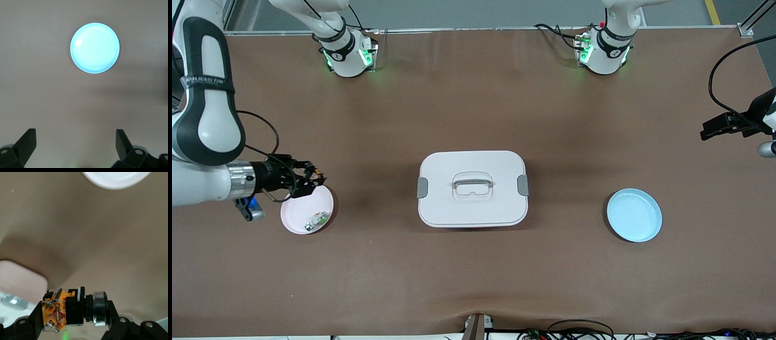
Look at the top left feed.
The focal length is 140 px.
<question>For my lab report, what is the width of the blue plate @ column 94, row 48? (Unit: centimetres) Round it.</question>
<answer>19</answer>
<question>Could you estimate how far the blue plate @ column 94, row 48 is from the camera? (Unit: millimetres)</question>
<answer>524</answer>
